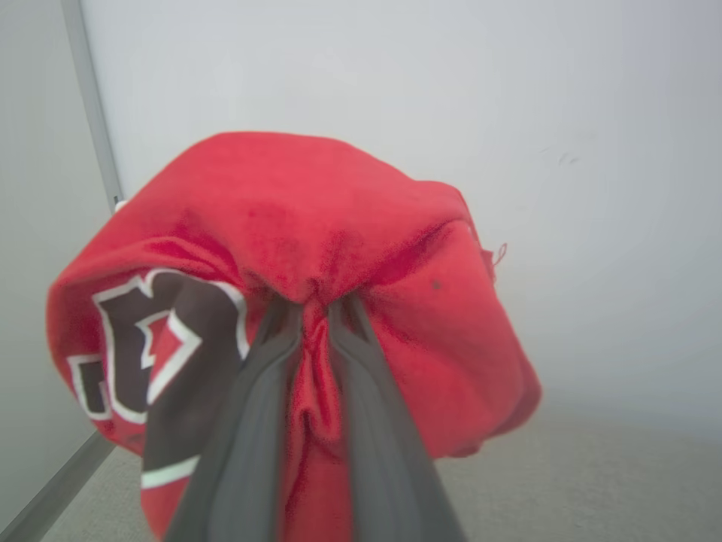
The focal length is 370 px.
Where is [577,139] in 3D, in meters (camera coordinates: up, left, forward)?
(0.154, -0.252, 0.443)

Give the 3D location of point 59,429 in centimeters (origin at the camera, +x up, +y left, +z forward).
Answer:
(-25.3, 47.6, 54.2)

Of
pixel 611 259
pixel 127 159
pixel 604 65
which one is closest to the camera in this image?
pixel 604 65

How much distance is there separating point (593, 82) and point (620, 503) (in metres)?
0.423

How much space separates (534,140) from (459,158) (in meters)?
0.087

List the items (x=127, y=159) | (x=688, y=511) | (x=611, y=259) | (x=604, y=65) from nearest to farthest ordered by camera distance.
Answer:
(x=688, y=511)
(x=604, y=65)
(x=611, y=259)
(x=127, y=159)

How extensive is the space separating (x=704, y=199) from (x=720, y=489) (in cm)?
30.8

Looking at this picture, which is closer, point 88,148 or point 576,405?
point 88,148

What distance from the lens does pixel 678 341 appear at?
20.64 inches

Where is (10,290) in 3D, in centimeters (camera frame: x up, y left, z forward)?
(-2.6, 45.0, 42.9)

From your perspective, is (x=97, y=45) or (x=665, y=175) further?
(x=97, y=45)

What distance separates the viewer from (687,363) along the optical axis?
0.536 m

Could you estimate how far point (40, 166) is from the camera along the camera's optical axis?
0.433 m

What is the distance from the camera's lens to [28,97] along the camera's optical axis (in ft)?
1.313

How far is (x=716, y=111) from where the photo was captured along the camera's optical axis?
401 millimetres

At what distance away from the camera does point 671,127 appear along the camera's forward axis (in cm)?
41.7

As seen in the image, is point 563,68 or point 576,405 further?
point 576,405

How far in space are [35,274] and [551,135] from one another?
0.687 m

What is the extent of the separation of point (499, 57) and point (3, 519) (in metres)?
0.895

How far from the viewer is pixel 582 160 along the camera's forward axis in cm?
45.2

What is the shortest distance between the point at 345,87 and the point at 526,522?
0.495 m

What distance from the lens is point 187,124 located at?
1.768ft

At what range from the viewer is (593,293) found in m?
0.521
